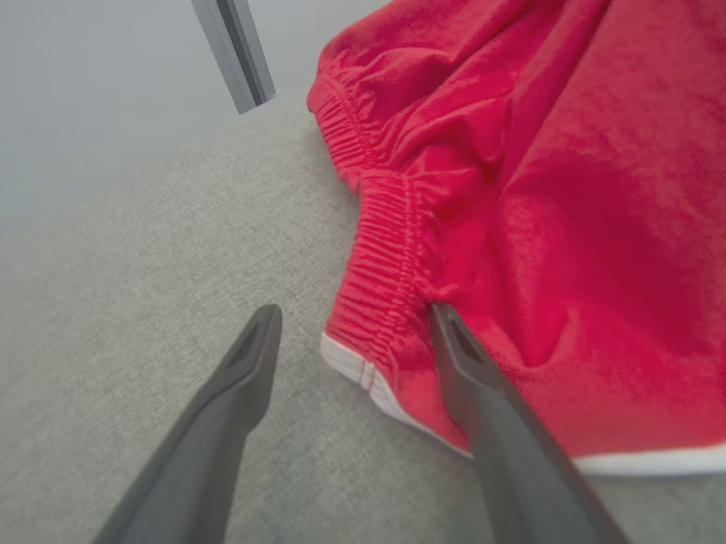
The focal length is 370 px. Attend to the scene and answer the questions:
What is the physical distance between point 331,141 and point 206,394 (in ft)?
0.420

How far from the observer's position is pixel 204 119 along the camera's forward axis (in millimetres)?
533

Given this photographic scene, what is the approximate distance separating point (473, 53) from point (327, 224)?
0.296ft

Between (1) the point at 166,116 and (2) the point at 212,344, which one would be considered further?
(1) the point at 166,116

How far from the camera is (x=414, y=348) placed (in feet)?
0.333

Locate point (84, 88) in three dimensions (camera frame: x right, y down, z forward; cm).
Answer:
(-33.0, -21.9, 43.6)

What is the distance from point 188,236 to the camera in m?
0.173

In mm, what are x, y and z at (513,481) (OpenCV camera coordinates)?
(24, 34, 58)

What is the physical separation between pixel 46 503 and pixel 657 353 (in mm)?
176

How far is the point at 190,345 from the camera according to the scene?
130 mm

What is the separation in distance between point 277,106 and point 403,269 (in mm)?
215

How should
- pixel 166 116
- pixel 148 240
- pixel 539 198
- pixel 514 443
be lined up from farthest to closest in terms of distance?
pixel 166 116 > pixel 148 240 > pixel 539 198 > pixel 514 443

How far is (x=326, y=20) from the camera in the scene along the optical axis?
21.99 inches

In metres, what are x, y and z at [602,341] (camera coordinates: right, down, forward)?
(0.063, 0.018, 0.096)

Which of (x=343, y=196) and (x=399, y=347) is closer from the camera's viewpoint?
(x=399, y=347)

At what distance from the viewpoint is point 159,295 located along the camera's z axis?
150 mm

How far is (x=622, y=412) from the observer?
8.6 centimetres

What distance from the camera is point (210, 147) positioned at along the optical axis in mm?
246

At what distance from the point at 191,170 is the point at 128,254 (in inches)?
2.95

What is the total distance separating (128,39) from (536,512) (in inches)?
22.75

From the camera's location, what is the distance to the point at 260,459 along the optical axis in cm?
10.1

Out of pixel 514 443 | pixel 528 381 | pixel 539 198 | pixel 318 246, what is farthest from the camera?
pixel 318 246

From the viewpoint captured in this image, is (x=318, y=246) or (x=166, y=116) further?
(x=166, y=116)
